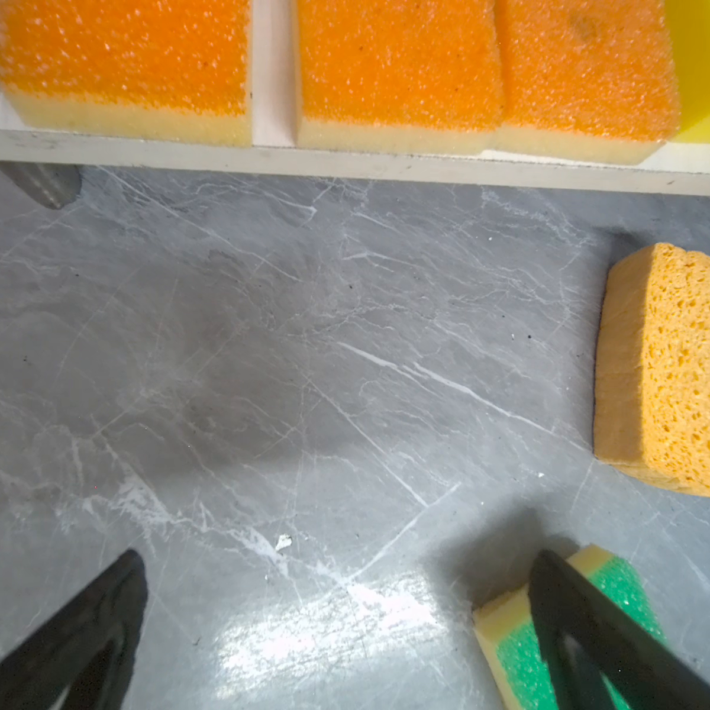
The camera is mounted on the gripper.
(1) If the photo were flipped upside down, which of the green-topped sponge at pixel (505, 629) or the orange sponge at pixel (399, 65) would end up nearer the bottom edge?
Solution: the orange sponge
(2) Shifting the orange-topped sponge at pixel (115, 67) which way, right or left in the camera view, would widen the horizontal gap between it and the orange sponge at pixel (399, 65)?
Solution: left
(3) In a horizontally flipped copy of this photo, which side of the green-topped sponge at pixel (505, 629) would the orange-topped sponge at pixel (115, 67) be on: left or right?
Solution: right
